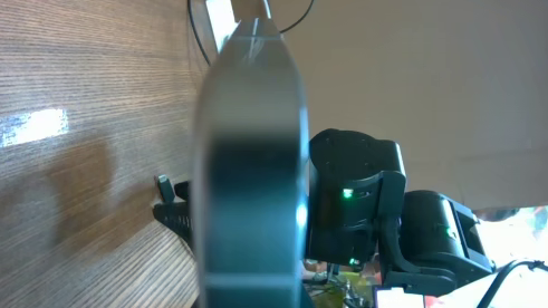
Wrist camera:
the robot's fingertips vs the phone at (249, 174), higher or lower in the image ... lower
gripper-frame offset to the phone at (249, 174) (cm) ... 0 left, 5 up, 3 back
